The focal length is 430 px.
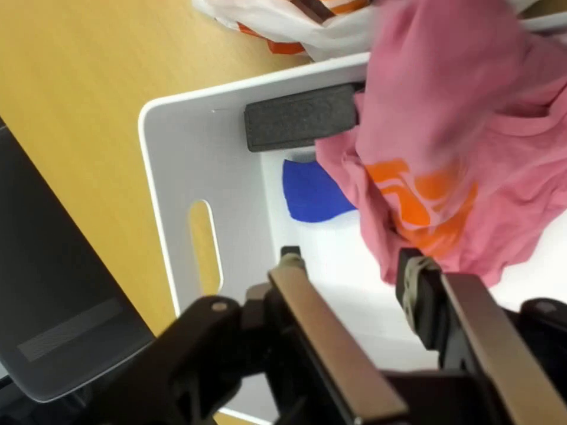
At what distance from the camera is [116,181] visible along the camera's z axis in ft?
2.17

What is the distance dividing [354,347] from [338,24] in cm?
28.4

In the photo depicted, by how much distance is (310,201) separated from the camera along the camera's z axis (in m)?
0.45

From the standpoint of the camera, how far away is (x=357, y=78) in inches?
12.96

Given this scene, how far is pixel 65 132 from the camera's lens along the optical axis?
694mm

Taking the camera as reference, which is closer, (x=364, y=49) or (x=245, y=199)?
(x=364, y=49)

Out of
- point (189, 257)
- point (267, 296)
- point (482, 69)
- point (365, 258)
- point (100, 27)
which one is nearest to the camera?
point (267, 296)

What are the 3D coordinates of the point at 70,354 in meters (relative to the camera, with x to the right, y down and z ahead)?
(-0.367, 0.245, 0.736)

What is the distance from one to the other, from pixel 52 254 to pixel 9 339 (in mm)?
157

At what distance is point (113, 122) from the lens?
2.057ft

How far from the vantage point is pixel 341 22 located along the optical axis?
322 millimetres

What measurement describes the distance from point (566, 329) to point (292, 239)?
0.41m

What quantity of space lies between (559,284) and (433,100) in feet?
0.77

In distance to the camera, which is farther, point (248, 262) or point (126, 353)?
point (126, 353)

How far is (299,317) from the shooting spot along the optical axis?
0.345 ft

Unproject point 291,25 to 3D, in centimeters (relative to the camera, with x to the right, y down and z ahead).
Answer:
(0.6, -14.3, 33.3)

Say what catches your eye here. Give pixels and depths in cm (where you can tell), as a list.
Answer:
- black block (300,117): 41.4 cm
- pink cloth (447,117)

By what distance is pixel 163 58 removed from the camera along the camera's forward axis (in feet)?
1.78
